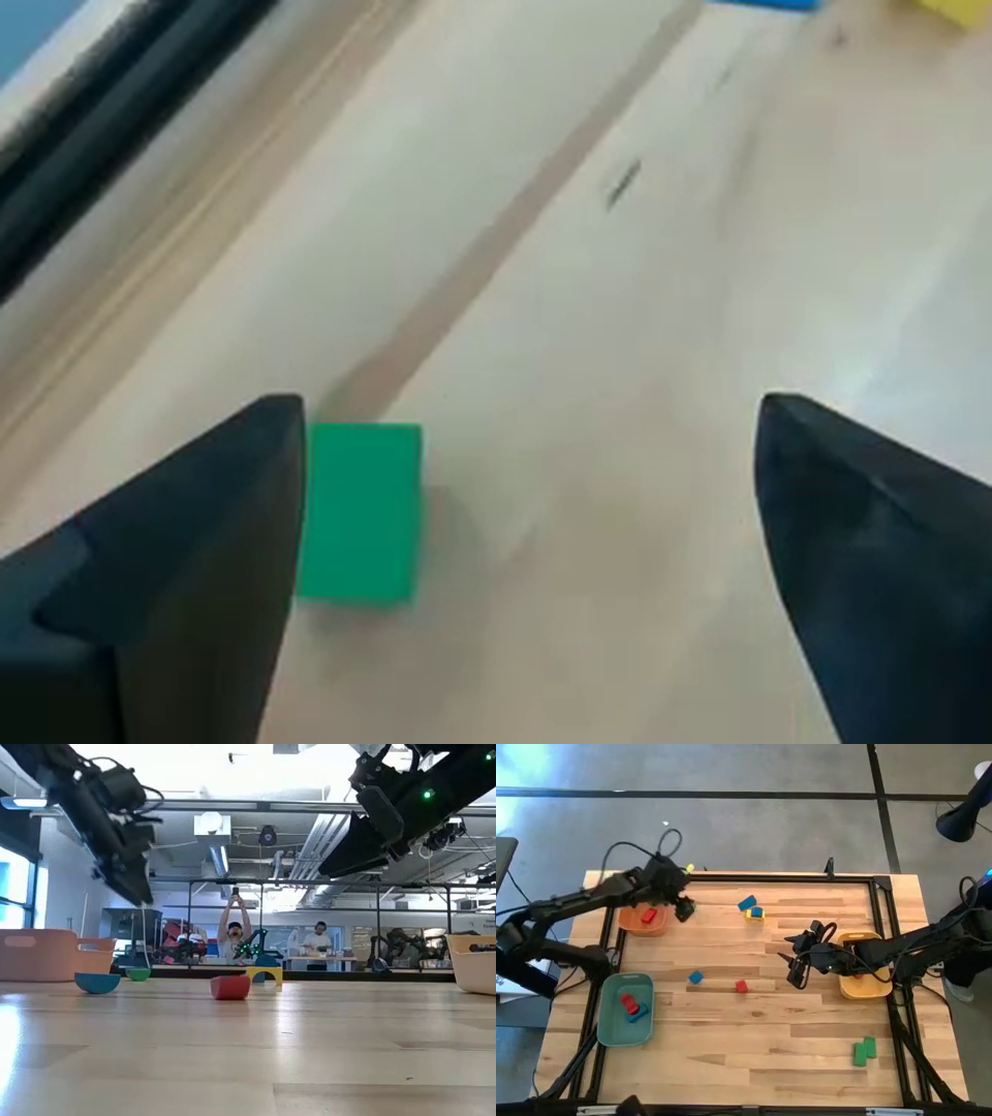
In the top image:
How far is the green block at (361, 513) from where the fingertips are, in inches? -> The green block at (361, 513) is 4.3 inches away.
